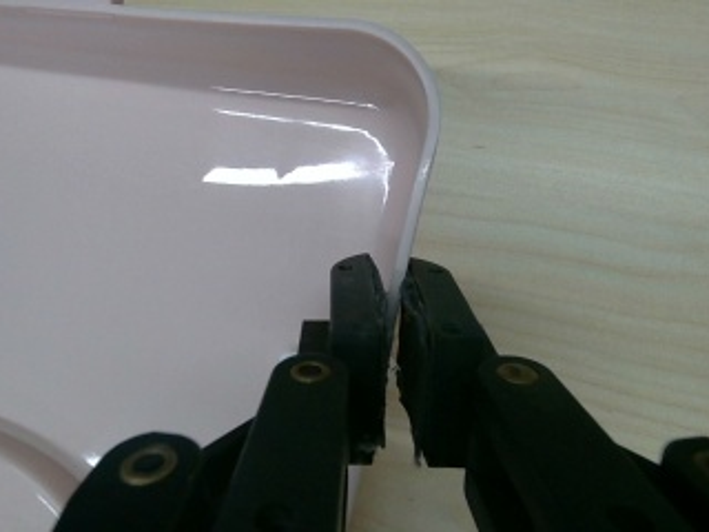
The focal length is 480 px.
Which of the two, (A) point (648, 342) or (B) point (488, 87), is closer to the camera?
(A) point (648, 342)

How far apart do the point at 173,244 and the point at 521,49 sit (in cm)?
17.3

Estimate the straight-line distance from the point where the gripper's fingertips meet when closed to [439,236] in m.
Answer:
0.11

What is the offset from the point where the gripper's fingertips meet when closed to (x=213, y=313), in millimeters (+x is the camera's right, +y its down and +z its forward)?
(-60, 12, 71)

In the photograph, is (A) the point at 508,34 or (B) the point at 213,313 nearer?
(B) the point at 213,313

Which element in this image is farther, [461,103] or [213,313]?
[461,103]

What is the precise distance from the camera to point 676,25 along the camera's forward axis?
8.02 inches

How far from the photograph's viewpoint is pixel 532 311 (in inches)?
7.96

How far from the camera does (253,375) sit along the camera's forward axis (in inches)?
6.97

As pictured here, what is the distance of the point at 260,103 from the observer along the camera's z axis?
0.18 metres

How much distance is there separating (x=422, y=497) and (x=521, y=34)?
208 millimetres

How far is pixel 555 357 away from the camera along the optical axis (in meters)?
0.20

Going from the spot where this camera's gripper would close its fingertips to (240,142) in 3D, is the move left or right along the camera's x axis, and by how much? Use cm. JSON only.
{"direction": "left", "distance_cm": 5.1}

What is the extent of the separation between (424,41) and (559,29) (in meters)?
0.06

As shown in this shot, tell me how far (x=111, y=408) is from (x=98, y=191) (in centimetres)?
8.8

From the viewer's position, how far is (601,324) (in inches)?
7.72

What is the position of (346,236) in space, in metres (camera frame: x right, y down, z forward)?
(-0.003, -0.011, 0.176)

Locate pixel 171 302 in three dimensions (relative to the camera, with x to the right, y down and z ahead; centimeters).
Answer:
(-7.1, 1.4, 18.7)

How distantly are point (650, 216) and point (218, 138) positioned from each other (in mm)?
176

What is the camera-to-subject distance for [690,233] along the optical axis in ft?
0.63

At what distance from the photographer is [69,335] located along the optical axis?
0.19 meters

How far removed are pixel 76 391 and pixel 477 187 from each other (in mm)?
186

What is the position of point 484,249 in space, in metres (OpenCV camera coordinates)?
(0.056, -0.007, 0.210)

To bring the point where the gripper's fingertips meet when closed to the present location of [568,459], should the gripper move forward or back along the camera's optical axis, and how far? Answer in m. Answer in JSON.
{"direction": "back", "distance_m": 0.058}

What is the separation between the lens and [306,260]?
17.8 centimetres
